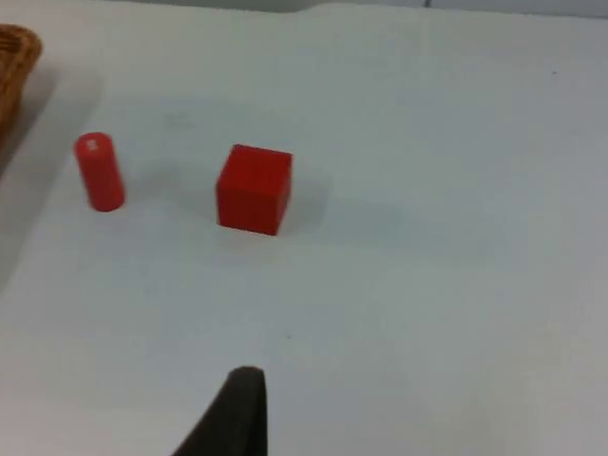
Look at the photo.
The distance between the lens and the surface at (187, 156) is 56 cm.
Along the camera's viewing axis, the cylinder @ (99, 172) is 49 cm out.
The 3D distance between the surface at (162, 424) and the cylinder @ (99, 172) comes to 20 cm.
By my estimate, the surface at (162, 424) is 40 cm from the camera.
From where the picture was taken, the surface at (72, 10) is about 72 cm away.
From where the picture was taken, the surface at (428, 418) is about 40 cm away.
